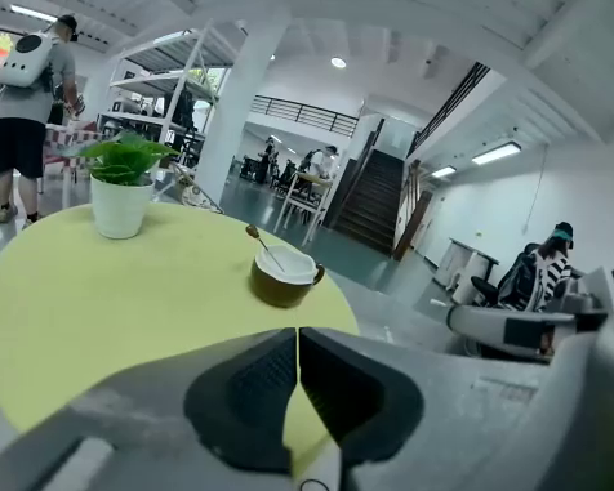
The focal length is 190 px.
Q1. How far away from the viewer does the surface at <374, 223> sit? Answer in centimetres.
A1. 361.1cm

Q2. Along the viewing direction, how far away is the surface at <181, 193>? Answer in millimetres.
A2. 1294mm

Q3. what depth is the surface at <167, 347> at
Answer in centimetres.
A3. 15.3cm

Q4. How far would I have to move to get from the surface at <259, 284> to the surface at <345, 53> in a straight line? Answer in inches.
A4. 292.4in

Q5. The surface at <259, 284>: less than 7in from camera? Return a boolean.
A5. false

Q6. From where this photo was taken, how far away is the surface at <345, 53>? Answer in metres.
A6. 4.396m

